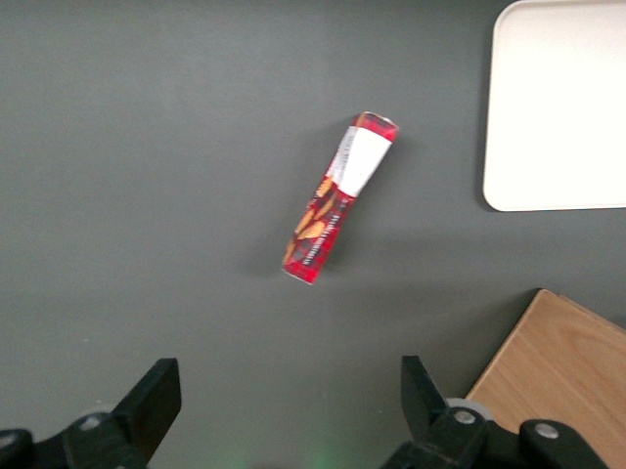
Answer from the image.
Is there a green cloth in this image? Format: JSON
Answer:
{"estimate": false}
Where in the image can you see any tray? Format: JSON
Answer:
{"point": [558, 107]}
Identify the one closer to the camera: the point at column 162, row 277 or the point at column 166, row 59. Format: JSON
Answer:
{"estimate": "point at column 166, row 59"}
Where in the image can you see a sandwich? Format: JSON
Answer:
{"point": null}
